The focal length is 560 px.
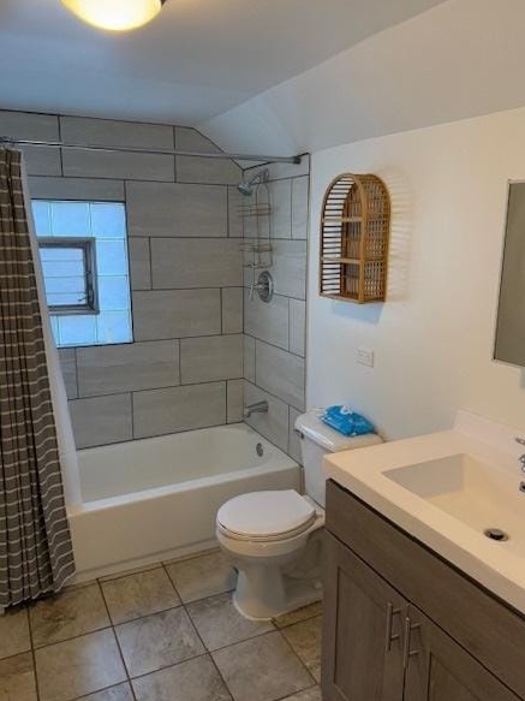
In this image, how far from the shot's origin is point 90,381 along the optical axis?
3.28 meters

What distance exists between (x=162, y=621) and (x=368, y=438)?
120 centimetres

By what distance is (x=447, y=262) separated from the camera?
1.98 m

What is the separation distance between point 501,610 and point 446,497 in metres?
0.60

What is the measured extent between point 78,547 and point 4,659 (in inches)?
21.5

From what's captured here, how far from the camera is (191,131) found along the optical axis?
3285 millimetres

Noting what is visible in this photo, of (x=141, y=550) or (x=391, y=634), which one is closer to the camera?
(x=391, y=634)

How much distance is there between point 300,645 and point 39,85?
261 cm

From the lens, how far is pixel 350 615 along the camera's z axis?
170cm

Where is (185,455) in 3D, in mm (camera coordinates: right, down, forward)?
(-495, 672, 3586)

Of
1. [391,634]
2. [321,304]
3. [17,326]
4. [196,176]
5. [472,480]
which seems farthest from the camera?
[196,176]

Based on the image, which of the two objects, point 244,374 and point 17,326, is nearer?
point 17,326

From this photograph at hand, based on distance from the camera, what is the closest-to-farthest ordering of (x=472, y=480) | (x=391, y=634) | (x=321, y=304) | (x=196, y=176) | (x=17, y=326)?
(x=391, y=634) < (x=472, y=480) < (x=17, y=326) < (x=321, y=304) < (x=196, y=176)

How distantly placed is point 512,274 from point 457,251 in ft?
0.97

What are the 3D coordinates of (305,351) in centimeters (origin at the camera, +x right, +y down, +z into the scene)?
(23, 1, 292)

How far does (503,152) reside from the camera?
68.0 inches

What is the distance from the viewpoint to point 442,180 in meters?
1.97

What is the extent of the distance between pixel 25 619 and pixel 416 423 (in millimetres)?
1875

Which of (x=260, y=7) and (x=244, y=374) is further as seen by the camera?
(x=244, y=374)

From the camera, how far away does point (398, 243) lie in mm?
2205

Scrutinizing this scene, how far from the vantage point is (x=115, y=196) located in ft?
10.4

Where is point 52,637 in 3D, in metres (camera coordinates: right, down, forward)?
(-0.88, 1.20, 2.32)

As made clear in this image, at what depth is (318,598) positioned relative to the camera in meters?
2.57
